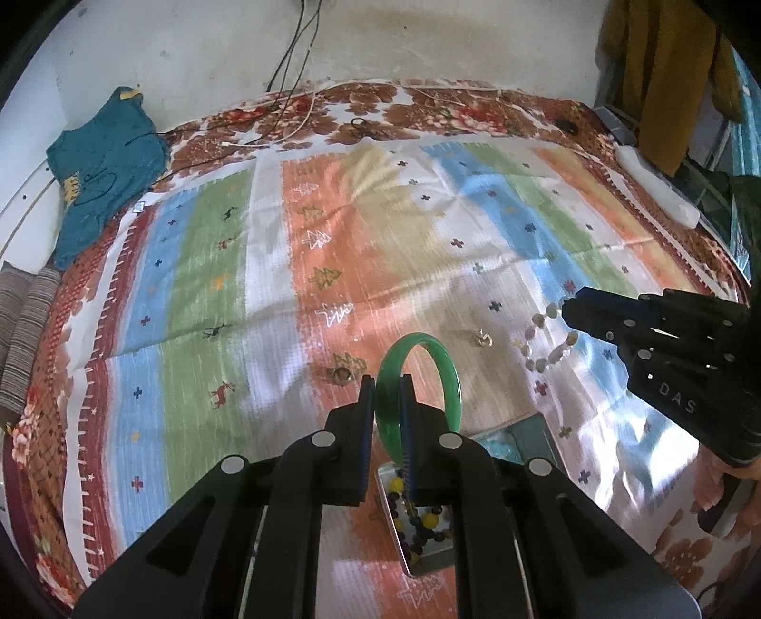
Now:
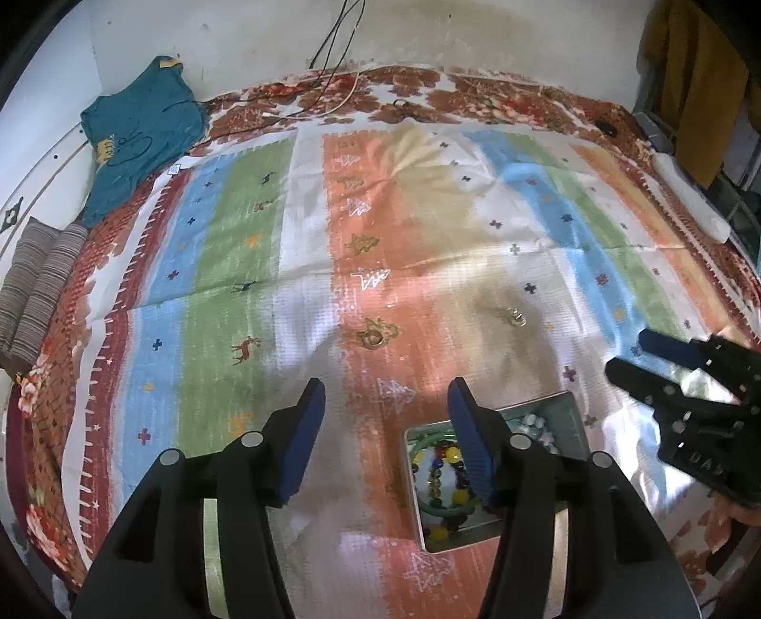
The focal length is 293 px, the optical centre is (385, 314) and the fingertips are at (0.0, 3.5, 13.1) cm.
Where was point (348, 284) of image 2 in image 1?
[313, 322]
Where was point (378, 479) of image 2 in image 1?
[361, 510]
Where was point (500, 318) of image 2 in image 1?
[466, 341]
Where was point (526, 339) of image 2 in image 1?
[494, 359]
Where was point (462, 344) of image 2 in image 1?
[430, 372]
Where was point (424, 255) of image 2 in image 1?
[387, 285]
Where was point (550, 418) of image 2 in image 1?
[521, 436]
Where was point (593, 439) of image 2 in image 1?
[569, 449]
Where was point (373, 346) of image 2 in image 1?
[343, 382]
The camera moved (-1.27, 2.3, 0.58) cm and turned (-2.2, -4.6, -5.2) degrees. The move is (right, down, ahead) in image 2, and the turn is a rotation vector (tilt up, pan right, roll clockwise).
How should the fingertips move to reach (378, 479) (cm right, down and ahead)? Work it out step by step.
Same point in image 1: (361, 510)
Lens distortion: too large to triangulate
Estimated depth ≈ 21.6 cm
Right of the camera ≈ -0.6 cm
Down from the camera ≈ 13.8 cm
From the fingertips = (right, down, depth) - fingertips = (-0.6, 13.8, 21.6) - (0.0, 3.5, 13.1) = (-0.6, 10.3, 8.5) cm
Between the fingers? no
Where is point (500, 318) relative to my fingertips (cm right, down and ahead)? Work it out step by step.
Same point in image 1: (466, 341)
Lens distortion: small
Corrected for the turn = (466, 341) rotated by (2.2, 4.6, 5.2) degrees = (489, 339)
Parallax in y = 339 - 318 = 21 px
Pixels from centre = 339 - 314 = 25 px
Depth = (focal length * move down - pixels from centre * move ahead) / parallax = (293 * 2.3 - 25 * 0.58) / 21 = (673.9 - 14.5) / 21 = 659.4 / 21 = 31.4 cm
Right of the camera ≈ 12.9 cm
Down from the camera ≈ 0.5 cm
From the fingertips = (right, down, depth) - fingertips = (12.9, 0.5, 31.4) - (0.0, 3.5, 13.1) = (12.9, -3.0, 18.3) cm
Between the fingers? no
